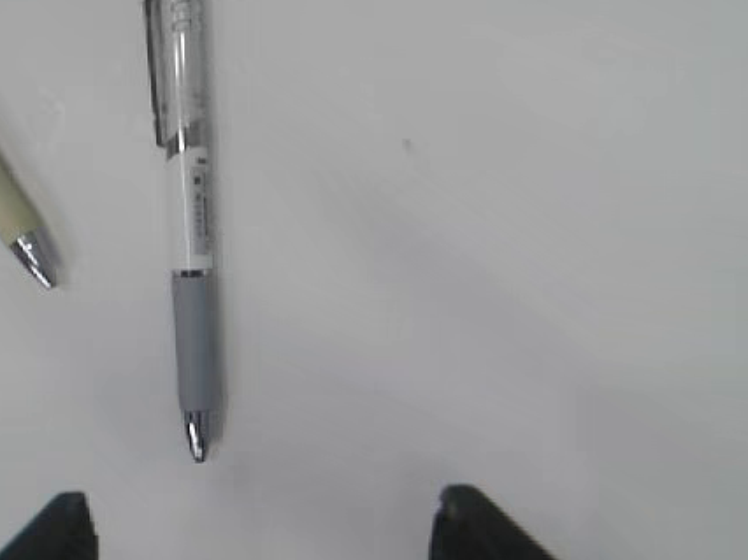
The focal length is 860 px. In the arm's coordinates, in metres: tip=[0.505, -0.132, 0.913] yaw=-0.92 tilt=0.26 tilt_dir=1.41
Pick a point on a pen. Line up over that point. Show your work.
Pen: at (18, 222)
Going straight down, the gripper lands at: (330, 319)
Gap right in the picture ≈ -0.089 m
Gap up in the picture ≈ 0.026 m
Picture right, in the arm's axes = (cos(yaw), sin(yaw)) = (cos(-0.92), sin(-0.92)) = (0.606, -0.796)
Picture up, in the arm's axes = (-sin(yaw), cos(yaw)) = (0.796, 0.606)
Move = gap right * picture right + gap up * picture up = -0.089 * (0.606, -0.796) + 0.026 * (0.796, 0.606) = (-0.033, 0.087) m
Goal = tip + move = (0.505, -0.132) + (-0.033, 0.087) = (0.472, -0.045) m
Distance to move = sqrt((-0.033)^2 + 0.087^2) = 0.093 m
Lined up to begin with (within 0.02 m)? 0.093 >= 0.02, so no
